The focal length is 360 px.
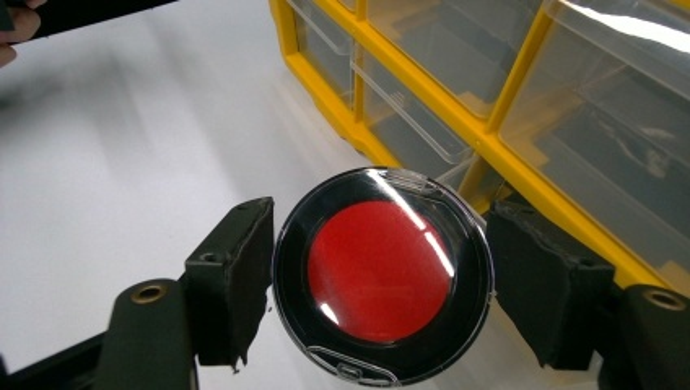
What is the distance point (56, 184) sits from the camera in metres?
0.32

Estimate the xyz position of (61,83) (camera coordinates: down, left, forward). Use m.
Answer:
(-0.125, 0.319, 0.396)

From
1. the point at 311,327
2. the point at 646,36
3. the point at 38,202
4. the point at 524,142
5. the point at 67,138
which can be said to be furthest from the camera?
the point at 67,138

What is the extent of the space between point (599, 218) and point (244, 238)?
151 mm

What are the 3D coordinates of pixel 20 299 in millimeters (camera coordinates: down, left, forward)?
(78, 241, 262)

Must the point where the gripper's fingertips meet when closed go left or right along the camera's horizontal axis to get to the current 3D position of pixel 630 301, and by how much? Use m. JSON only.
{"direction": "right", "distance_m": 0.041}

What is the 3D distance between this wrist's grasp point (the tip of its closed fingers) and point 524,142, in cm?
9.8

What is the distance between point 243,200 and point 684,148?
0.902 ft

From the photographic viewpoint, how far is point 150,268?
272mm

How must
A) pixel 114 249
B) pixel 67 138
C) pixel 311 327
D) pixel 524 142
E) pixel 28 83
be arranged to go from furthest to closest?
pixel 28 83 → pixel 67 138 → pixel 114 249 → pixel 524 142 → pixel 311 327

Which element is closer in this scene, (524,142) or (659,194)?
(659,194)

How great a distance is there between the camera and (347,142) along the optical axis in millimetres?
339

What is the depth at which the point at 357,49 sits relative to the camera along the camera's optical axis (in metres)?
0.25

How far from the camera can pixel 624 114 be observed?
0.12 m

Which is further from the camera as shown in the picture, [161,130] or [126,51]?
[126,51]

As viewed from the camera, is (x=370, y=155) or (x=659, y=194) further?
(x=370, y=155)

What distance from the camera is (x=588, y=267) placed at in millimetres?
64

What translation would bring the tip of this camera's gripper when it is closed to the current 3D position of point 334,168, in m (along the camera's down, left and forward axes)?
(-0.031, 0.018, 0.209)

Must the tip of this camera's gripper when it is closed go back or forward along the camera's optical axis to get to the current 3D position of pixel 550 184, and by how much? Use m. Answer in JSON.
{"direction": "forward", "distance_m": 0.051}

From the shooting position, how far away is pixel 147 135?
0.35 meters

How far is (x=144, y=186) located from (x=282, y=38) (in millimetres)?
197

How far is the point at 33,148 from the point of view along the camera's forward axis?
344 mm

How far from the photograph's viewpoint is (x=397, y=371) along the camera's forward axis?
2.95 inches

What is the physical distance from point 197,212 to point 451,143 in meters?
0.21

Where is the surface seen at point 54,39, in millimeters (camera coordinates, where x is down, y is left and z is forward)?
(-195, 364, 441)

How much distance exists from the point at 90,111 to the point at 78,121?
0.01 m

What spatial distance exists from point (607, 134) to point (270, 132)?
27.7cm
